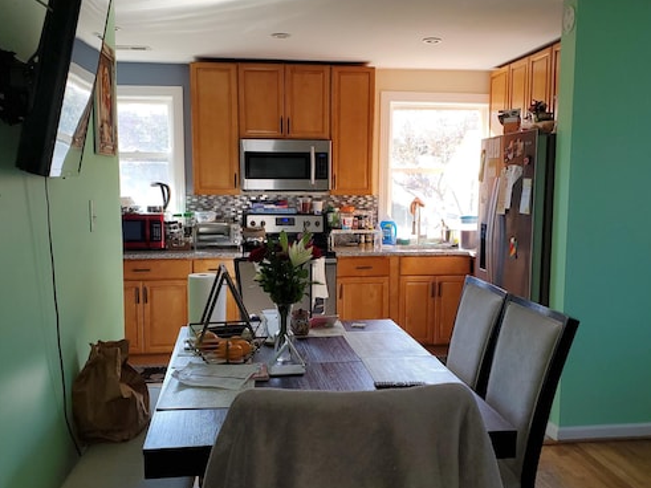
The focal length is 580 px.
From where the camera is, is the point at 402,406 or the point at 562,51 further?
the point at 562,51

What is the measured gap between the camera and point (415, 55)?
14.1 ft

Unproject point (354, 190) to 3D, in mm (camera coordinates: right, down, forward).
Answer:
(239, -438, 4728)

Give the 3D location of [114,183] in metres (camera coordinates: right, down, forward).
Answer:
(-1.02, -0.29, 2.81)

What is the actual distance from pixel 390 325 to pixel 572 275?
3.61ft

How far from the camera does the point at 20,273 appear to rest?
61.6 inches

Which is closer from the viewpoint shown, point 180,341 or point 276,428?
point 276,428

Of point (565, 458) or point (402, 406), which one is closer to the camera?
point (402, 406)

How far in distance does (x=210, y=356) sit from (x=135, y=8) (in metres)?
2.08

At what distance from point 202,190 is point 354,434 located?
369 cm

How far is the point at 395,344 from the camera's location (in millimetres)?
2274

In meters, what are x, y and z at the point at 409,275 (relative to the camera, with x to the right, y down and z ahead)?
(0.65, 0.24, 4.47)

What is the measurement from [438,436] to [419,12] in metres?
2.66

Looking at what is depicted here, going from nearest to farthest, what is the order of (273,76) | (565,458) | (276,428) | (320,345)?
(276,428) → (320,345) → (565,458) → (273,76)

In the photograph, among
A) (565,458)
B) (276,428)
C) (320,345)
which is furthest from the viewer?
(565,458)

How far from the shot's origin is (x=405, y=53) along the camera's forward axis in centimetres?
427

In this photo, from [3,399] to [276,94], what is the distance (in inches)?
136

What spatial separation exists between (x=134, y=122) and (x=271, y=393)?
411 centimetres

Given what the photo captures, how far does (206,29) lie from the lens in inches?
140

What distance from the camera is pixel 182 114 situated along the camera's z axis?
185 inches

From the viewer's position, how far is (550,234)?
315 centimetres

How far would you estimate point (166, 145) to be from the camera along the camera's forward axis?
477 cm

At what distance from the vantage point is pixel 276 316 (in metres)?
2.65
